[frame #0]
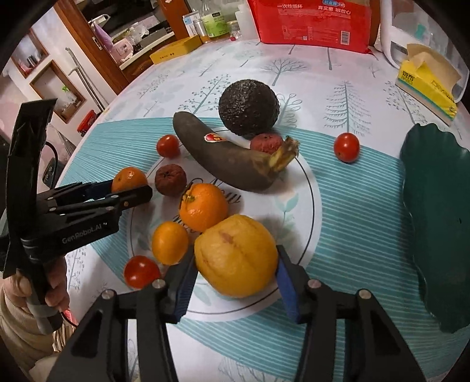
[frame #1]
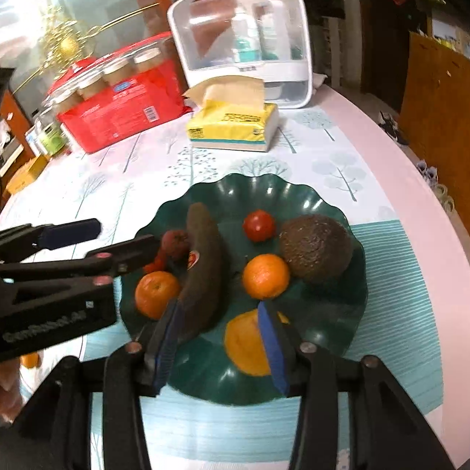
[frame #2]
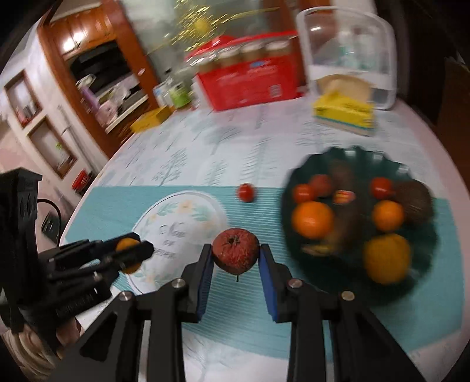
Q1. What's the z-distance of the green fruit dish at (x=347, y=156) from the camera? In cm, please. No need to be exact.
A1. 24 cm

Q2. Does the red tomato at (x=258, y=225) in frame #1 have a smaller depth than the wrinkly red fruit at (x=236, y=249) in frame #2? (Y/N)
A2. N

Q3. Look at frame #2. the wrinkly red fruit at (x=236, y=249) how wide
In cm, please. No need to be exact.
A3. 3 cm

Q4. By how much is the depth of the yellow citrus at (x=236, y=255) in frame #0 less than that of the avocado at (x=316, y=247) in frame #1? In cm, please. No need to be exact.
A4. 7 cm

